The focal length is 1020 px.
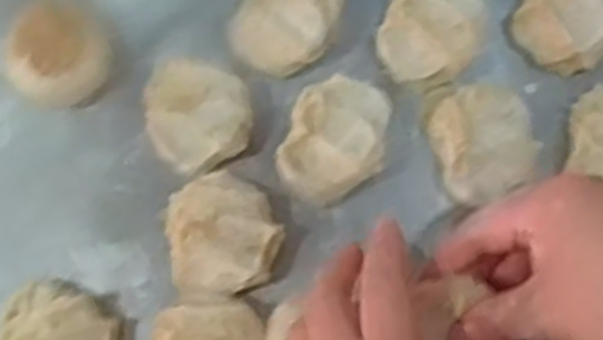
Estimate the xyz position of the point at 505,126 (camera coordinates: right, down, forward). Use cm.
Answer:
(10.0, -2.1, 49.7)

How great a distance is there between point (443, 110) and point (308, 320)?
0.143 metres

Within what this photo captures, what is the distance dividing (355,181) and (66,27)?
173 mm

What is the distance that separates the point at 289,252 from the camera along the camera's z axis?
1.670 ft

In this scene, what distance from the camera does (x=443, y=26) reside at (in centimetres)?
50.7

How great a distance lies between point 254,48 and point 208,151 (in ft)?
0.183

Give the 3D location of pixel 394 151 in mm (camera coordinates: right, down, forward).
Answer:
(48, -9, 527)

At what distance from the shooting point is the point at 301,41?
0.506m

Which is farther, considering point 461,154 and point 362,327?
point 461,154

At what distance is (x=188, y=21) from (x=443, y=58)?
0.441 feet

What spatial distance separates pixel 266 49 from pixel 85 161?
112 mm

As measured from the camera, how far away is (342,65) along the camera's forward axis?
54.0cm

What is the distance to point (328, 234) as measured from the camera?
0.515 m

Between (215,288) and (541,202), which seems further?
(215,288)

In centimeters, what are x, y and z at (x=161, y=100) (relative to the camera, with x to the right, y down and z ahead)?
(-6.9, -3.4, 50.7)

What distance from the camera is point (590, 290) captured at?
381 millimetres

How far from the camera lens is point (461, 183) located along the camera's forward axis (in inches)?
19.34

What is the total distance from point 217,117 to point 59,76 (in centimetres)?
8.1

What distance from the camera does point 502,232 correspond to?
16.36 inches

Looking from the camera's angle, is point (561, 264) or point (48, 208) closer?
point (561, 264)

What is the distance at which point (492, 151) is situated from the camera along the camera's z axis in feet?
1.613
